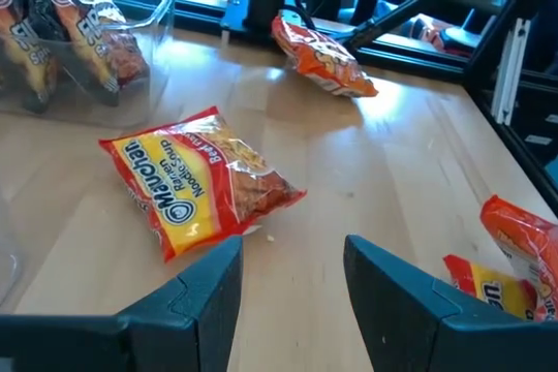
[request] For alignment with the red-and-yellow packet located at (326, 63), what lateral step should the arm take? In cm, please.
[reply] 6.7 right
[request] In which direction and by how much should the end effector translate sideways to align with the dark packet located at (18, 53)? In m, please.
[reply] 0.226 left
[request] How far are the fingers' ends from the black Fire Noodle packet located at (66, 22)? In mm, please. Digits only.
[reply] 296
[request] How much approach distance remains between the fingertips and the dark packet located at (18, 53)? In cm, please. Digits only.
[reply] 21.9
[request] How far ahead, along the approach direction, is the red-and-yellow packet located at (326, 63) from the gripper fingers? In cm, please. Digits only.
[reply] 33.8
